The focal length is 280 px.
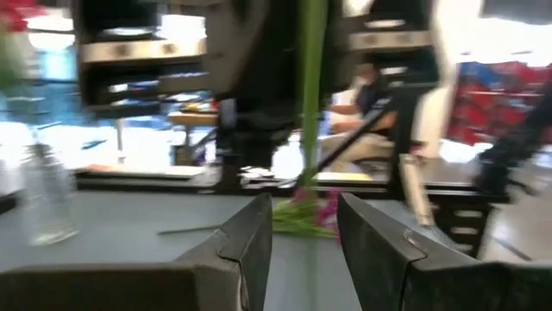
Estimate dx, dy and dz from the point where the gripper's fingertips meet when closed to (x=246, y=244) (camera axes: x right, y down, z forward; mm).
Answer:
(-18, 1, -44)

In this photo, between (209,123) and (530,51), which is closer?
(209,123)

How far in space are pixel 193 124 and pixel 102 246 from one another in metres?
1.429

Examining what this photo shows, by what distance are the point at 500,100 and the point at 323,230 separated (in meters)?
4.880

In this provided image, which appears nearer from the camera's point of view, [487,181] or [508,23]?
[487,181]

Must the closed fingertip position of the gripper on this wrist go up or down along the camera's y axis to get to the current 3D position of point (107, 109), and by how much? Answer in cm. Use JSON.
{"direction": "up", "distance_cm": 4.2}

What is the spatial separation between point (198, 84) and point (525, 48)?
17.321 feet

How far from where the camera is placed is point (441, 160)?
14.012 feet

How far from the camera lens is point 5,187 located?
49.5cm

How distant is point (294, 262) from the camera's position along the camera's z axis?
382 mm

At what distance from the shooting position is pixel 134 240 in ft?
1.341

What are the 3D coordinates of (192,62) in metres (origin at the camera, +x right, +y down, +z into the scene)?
(-0.042, -0.047, 0.136)

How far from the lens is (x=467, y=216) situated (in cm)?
63.4

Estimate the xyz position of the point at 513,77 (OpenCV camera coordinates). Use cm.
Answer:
(334.7, -115.1, 393.3)

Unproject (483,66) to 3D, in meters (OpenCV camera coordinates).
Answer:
(2.988, -1.342, 4.030)

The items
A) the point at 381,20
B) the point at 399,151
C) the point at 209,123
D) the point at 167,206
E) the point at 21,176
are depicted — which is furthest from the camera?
the point at 209,123

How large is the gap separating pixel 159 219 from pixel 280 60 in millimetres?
429

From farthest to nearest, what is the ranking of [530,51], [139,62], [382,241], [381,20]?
[530,51], [381,20], [139,62], [382,241]

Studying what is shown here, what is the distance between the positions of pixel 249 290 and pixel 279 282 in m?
0.299

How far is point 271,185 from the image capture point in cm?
60.4

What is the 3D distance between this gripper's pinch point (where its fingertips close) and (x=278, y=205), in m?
0.399

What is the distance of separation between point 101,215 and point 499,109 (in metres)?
5.098

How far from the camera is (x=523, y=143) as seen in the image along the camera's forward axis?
0.582 m

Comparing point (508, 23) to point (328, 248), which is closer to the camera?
point (328, 248)

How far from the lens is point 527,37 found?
3.825 metres

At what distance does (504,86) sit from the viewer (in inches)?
156.95

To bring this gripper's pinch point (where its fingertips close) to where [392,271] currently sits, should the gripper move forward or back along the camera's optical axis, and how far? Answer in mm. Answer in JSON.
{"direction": "back", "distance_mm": 46}
